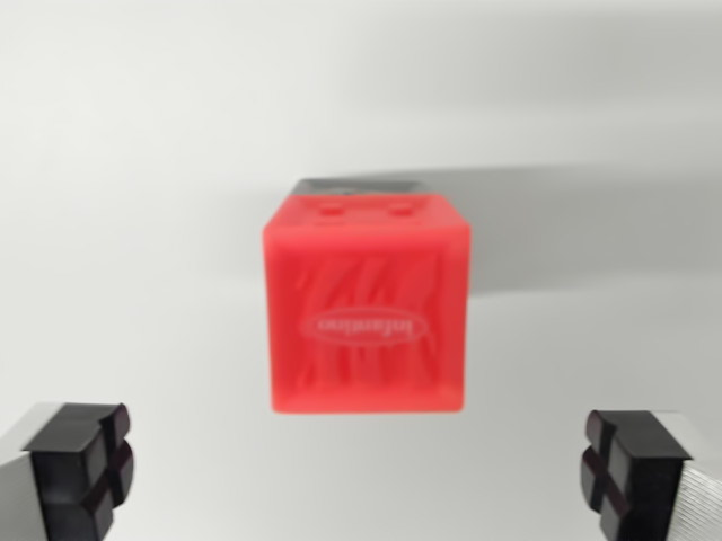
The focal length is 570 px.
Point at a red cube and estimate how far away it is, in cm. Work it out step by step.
Position in the image: (367, 259)
Edges: (267, 296), (467, 296)
Size in the image = 467 - 267 = 200 px
Real size ≈ 5.4 cm
Distance = focal length * real size / size in the image = 570 * 5.4 / 200 = 15.4 cm
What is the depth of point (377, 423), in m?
0.286
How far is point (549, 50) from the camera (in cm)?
23.7
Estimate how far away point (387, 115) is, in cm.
24.4
